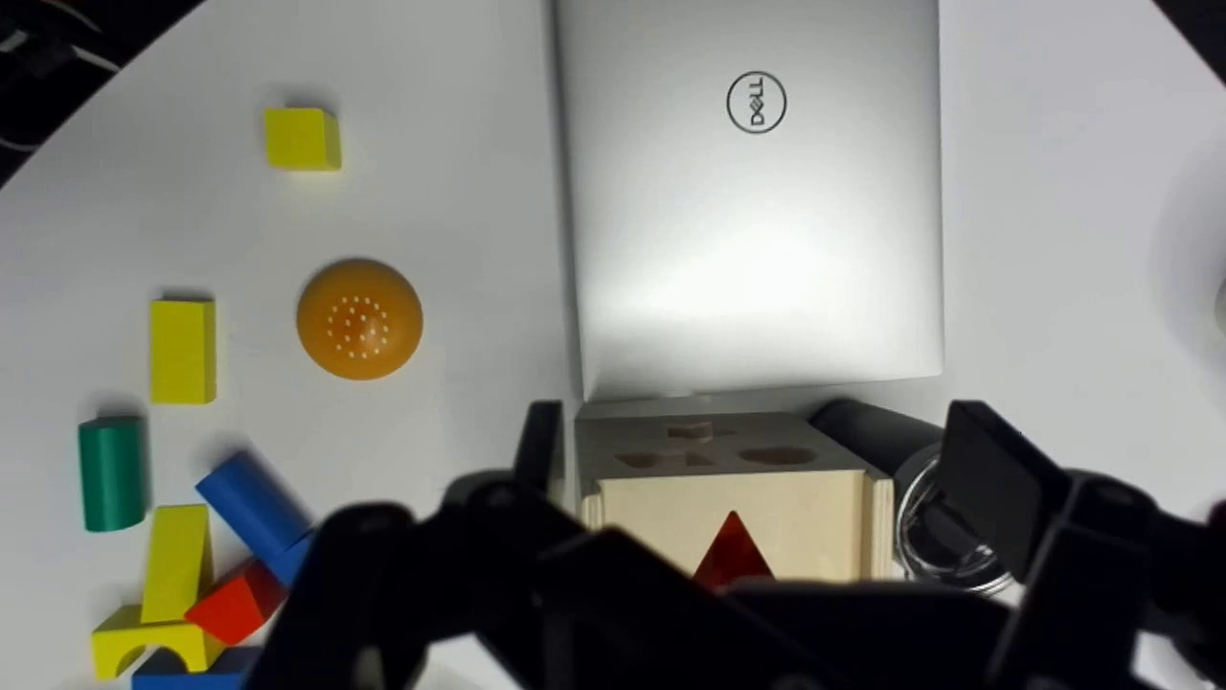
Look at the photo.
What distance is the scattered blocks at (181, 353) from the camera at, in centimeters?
The camera sees the scattered blocks at (181, 353) at a depth of 39.6 cm.
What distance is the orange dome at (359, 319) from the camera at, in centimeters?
The camera sees the orange dome at (359, 319) at a depth of 39.8 cm.
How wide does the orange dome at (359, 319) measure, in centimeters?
The breadth of the orange dome at (359, 319) is about 7.0 cm.
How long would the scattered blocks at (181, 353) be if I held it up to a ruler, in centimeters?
The estimated length of the scattered blocks at (181, 353) is 5.9 cm.
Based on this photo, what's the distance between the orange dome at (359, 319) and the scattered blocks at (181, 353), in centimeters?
The distance from the orange dome at (359, 319) to the scattered blocks at (181, 353) is 10.1 cm.
